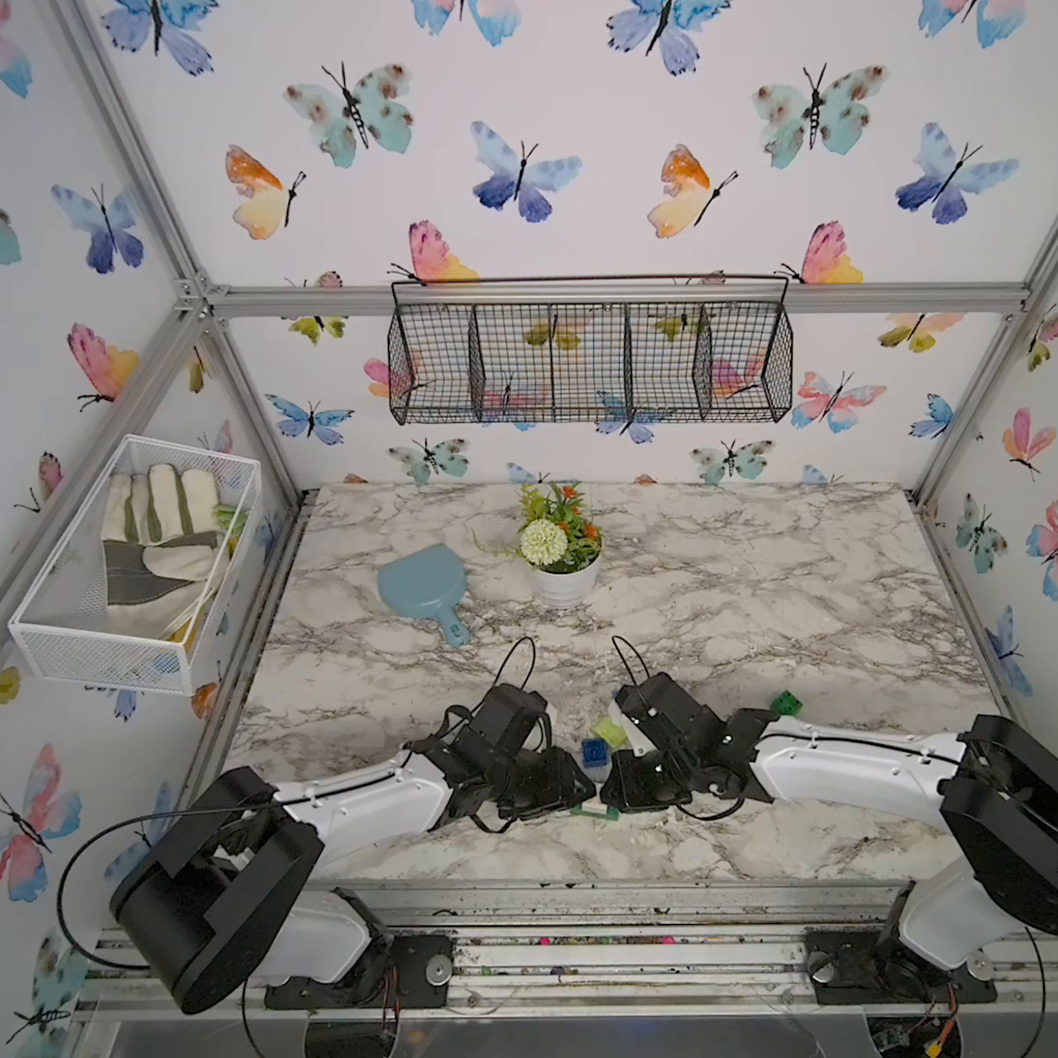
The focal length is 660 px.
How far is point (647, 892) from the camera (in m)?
0.83
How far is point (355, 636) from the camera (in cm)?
104.6
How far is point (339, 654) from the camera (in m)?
1.03
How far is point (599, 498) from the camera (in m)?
1.24
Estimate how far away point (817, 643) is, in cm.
104.1
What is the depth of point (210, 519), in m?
0.80
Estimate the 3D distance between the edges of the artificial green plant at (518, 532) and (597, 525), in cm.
13.2
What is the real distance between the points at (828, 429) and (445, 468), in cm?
69.4
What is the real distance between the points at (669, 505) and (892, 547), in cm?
39.5
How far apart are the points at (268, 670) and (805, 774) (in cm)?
79.9
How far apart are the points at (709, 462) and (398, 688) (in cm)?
67.5
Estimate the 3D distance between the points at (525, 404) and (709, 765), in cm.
69.6
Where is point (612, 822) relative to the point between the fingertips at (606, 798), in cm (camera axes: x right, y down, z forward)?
0.9, 3.8, 1.9
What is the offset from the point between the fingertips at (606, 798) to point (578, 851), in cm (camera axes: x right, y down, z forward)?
-3.5, 6.5, -0.5
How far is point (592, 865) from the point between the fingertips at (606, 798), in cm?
8.3
